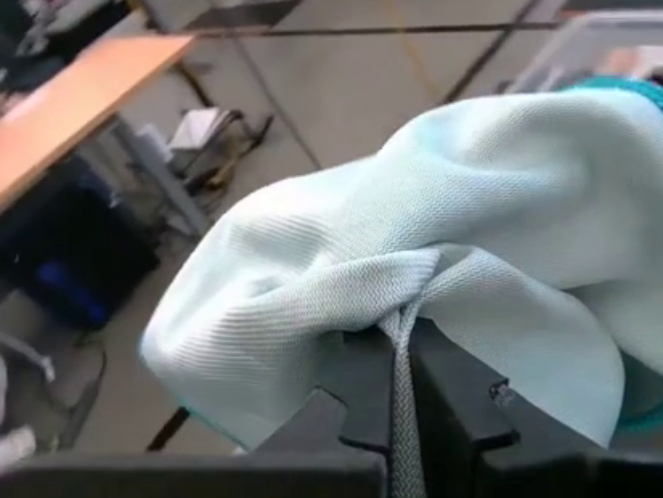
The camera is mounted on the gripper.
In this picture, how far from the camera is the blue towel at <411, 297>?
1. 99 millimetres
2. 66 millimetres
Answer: 1
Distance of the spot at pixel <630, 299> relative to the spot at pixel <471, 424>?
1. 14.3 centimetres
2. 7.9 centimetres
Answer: 2
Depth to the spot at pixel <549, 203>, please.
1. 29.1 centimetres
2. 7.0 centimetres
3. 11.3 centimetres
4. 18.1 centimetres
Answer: 3
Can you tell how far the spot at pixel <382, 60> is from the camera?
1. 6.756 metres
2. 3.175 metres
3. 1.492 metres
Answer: 2
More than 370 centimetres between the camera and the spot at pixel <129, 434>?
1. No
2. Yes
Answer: 1
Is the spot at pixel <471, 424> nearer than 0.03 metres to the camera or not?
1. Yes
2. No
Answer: 2
